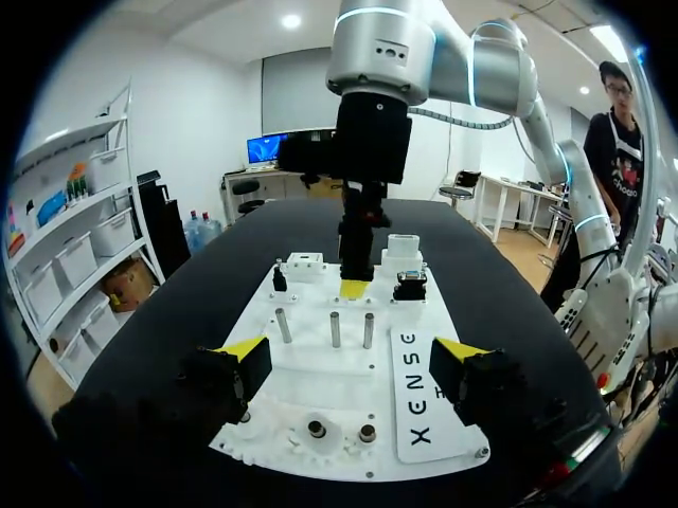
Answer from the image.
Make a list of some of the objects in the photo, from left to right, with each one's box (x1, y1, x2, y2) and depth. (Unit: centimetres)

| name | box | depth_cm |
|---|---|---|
| white assembly board | [211, 264, 489, 482] | 16.2 |
| black chair | [232, 180, 265, 215] | 200.3 |
| computer monitor | [247, 134, 288, 165] | 265.8 |
| black connector | [273, 266, 287, 292] | 26.4 |
| metal peg | [275, 308, 292, 344] | 19.0 |
| white plastic block | [284, 253, 324, 280] | 32.9 |
| metal peg | [363, 313, 374, 349] | 18.6 |
| black chair | [439, 170, 481, 208] | 193.2 |

